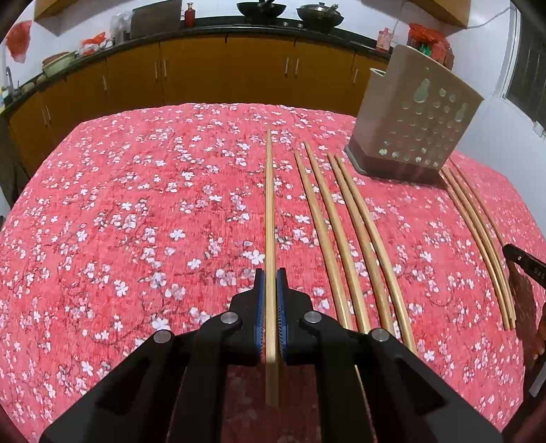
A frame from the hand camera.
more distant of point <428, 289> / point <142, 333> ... point <428, 289>
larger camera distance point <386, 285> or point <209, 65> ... point <209, 65>
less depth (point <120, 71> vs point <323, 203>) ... point <323, 203>
